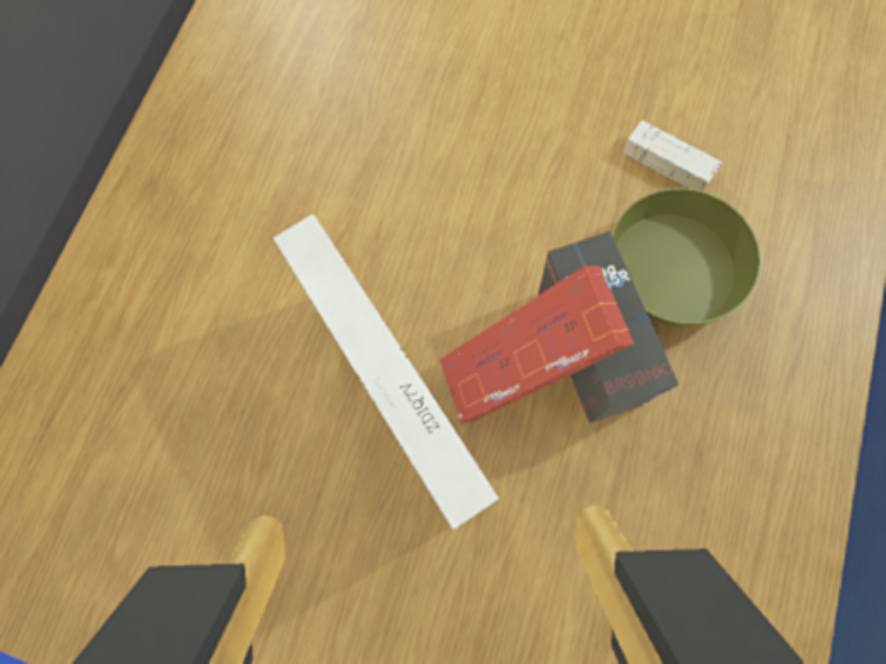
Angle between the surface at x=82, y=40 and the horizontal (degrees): 90°
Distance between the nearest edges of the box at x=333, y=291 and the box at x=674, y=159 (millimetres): 282 millimeters
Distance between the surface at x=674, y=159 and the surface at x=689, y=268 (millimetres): 101 millimeters
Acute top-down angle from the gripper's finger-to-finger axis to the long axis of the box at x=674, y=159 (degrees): 37°
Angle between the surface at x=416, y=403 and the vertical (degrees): 90°
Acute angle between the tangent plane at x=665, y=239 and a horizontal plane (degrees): 0°
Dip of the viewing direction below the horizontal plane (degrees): 74°
